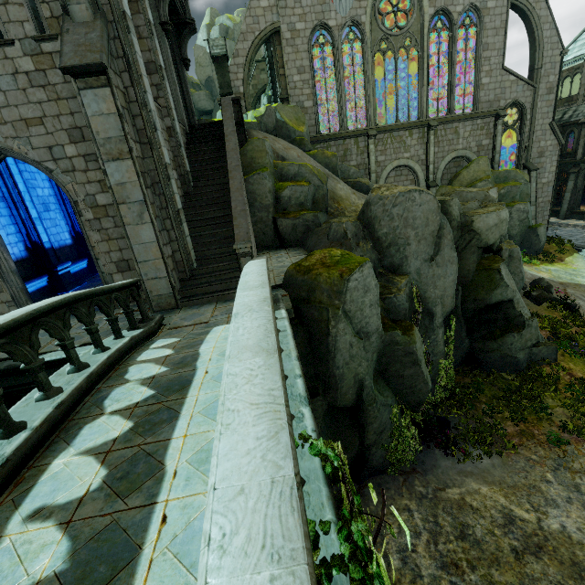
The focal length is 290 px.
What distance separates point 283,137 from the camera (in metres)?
19.2

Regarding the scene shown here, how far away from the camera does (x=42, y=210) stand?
13.0m

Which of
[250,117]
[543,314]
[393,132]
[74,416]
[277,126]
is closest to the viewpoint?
[74,416]

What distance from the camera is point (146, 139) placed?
25.9 feet

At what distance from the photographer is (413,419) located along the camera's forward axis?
430 inches

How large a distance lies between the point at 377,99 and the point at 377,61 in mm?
7062

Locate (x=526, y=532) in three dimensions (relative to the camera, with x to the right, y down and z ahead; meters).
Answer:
(5.90, 6.06, 7.39)

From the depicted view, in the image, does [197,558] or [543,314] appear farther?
[543,314]

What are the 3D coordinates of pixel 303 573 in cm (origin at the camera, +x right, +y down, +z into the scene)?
(3, 87, 91)

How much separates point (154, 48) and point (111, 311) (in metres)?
9.75

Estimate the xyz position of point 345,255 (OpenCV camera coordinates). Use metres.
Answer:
(1.53, -1.08, 8.51)

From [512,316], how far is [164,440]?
1360 centimetres

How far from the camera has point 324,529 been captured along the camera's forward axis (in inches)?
77.8

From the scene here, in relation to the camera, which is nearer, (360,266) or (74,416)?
(74,416)

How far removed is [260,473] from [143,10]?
14.0 m

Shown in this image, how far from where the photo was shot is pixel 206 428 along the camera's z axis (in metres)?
3.38

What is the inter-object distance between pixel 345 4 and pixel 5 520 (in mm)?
28690

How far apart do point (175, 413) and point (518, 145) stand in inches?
1284

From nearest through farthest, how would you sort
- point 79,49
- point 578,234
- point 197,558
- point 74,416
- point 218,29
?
1. point 197,558
2. point 74,416
3. point 79,49
4. point 578,234
5. point 218,29

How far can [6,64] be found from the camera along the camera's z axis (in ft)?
23.8

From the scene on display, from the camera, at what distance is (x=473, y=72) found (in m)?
24.7

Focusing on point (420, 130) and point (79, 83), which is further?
point (420, 130)

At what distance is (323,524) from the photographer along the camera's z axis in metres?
1.99
